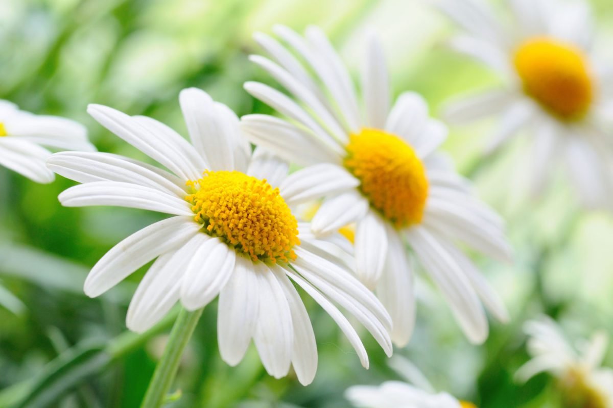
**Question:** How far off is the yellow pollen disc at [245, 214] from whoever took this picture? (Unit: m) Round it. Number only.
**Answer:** 0.13

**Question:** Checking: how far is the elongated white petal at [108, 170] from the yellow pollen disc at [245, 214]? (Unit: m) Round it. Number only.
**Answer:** 0.02

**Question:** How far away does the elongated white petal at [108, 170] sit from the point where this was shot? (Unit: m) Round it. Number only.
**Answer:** 0.13

